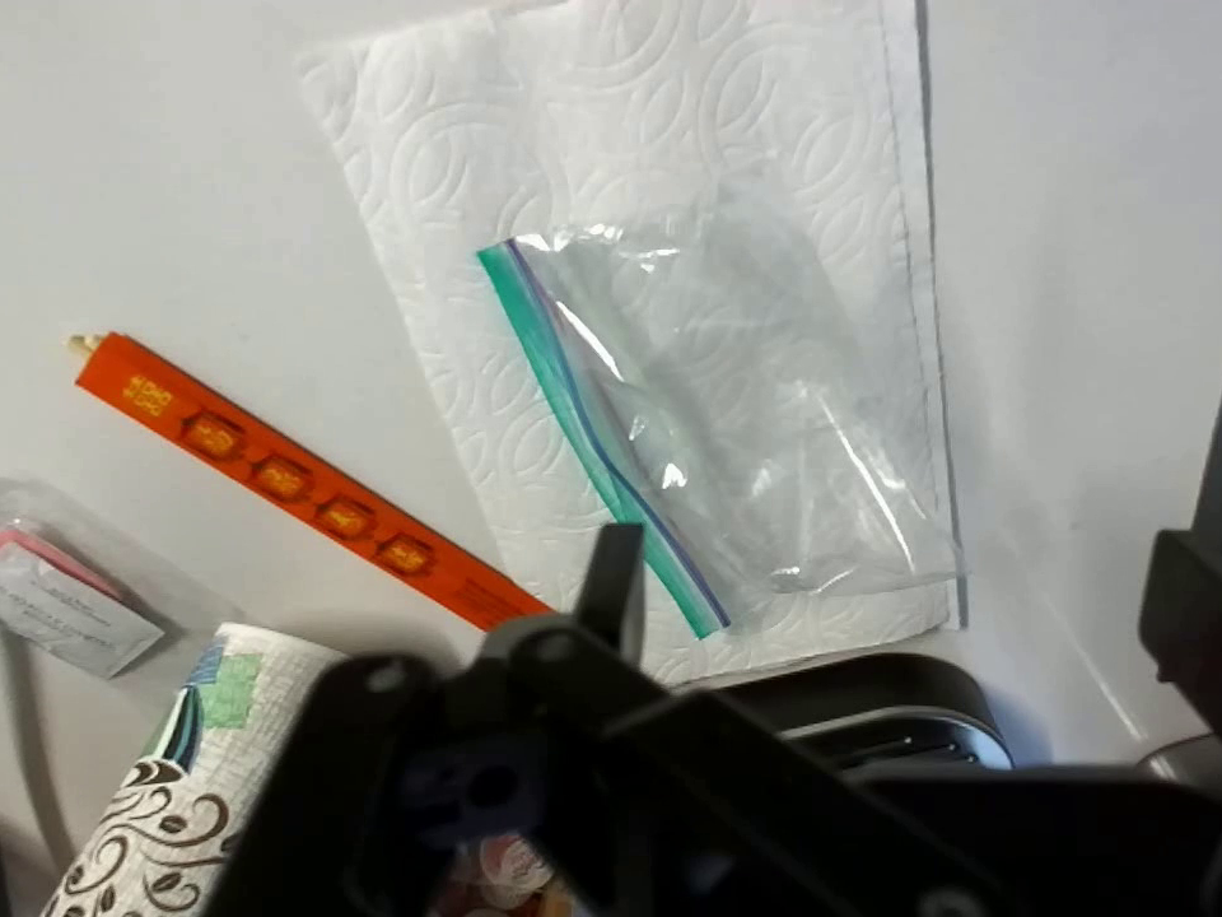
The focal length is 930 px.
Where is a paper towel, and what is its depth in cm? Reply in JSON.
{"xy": [521, 119], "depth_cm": 29.4}
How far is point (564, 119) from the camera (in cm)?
29.5
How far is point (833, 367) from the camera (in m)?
0.351
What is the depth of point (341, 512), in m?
0.356
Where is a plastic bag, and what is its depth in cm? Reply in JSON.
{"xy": [679, 320], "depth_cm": 33.4}
